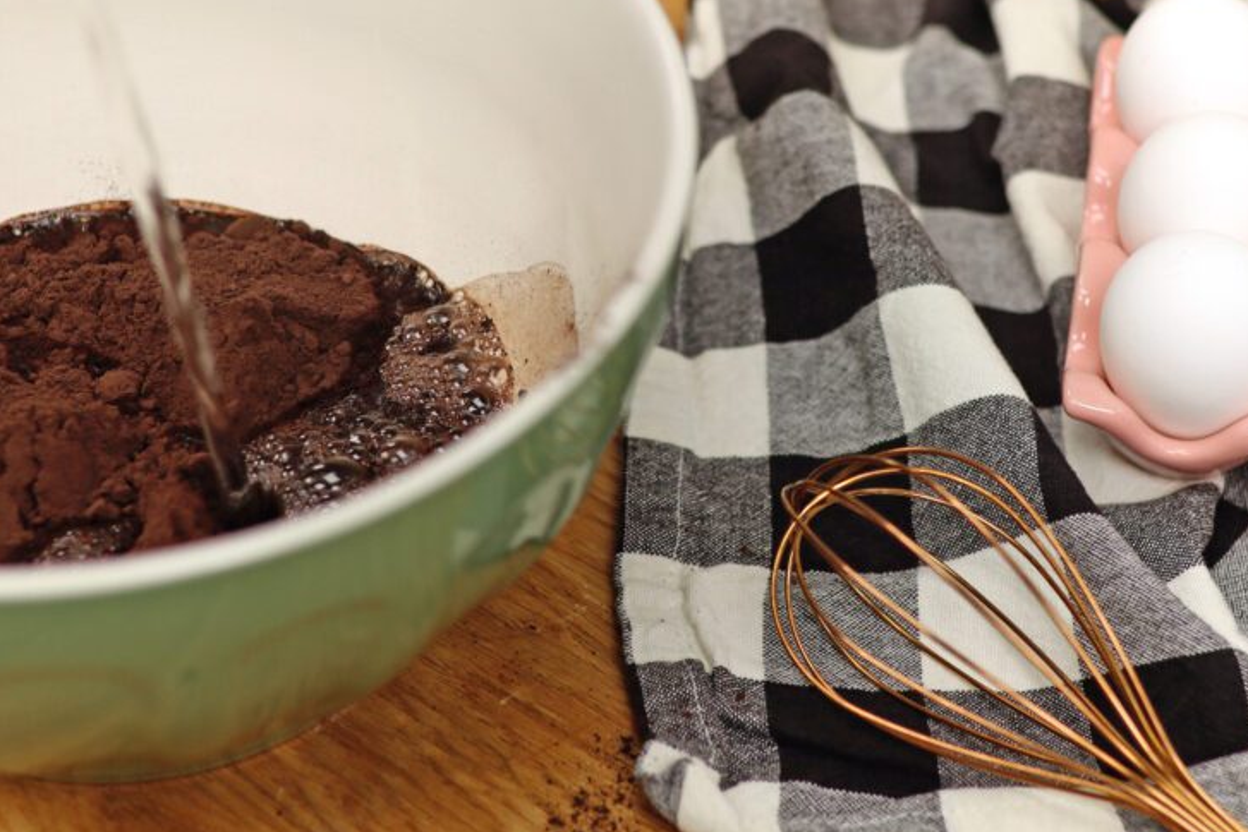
Prompt: What's the distance from my viewpoint to the white egg located at <1195, 333>?
Response: The white egg located at <1195, 333> lies at roughly 0.589 m from the camera.

Prompt: Could you estimate how far the copper wire whisk located at <1054, 584> is from the camera?
Response: From the look of it, the copper wire whisk located at <1054, 584> is 0.573 m from the camera.

Prompt: So how far away from us is the point at <805, 494> in this picture?
Response: The point at <805, 494> has a depth from the camera of 0.605 m.

Prompt: Looking at this photo, what's the depth of the point at <467, 139>?
Response: The point at <467, 139> appears at a camera distance of 0.597 m.

Prompt: Estimate how far from the lens the point at <557, 647> is.
Response: The point at <557, 647> sits 0.571 m from the camera.

Prompt: Quick one: depth of the point at <244, 67>?
Response: The distance from the camera to the point at <244, 67> is 0.611 m.

